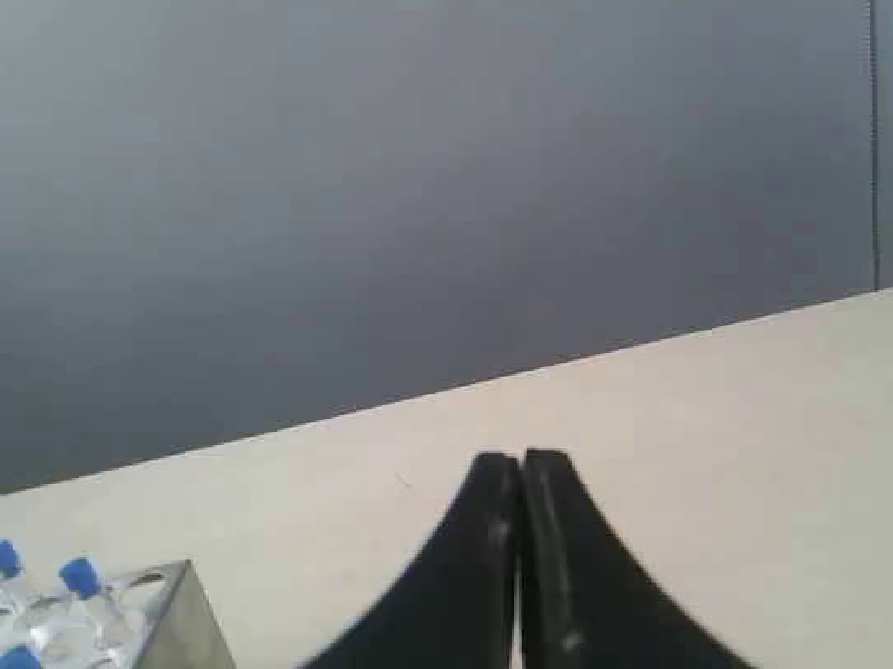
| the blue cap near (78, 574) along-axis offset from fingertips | 7 inches |
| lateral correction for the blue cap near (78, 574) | left |
